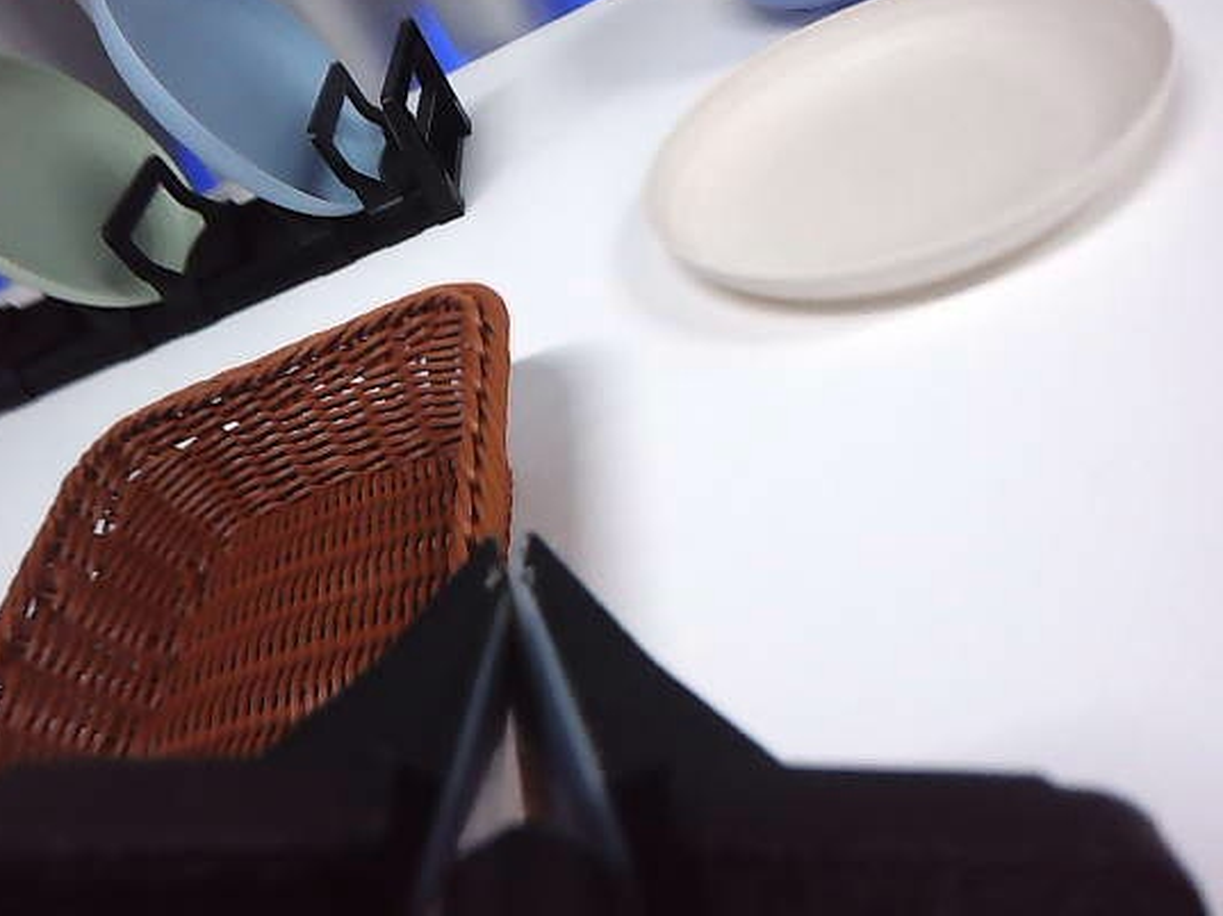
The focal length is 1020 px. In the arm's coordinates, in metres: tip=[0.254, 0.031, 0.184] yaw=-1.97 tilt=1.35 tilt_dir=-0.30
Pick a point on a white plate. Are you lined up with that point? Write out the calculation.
White plate: at (916, 133)
Where the gripper would land, going straight down: below the image
Gap right in the image ≈ 0.126 m
Gap up in the image ≈ 0.326 m
Image right, in the arm's axes = (cos(yaw), sin(yaw)) = (cos(-1.97), sin(-1.97)) = (-0.389, -0.921)
Image up, in the arm's axes = (-sin(yaw), cos(yaw)) = (0.921, -0.389)
Move = gap right * image right + gap up * image up = 0.126 * (-0.389, -0.921) + 0.326 * (0.921, -0.389) = (0.251, -0.243) m
Goal = tip + move = (0.254, 0.031) + (0.251, -0.243) = (0.505, -0.212) m
Length of the move = sqrt(0.251^2 + (-0.243)^2) = 0.349 m
Lined up (within 0.02 m)? 0.349 >= 0.02, so no
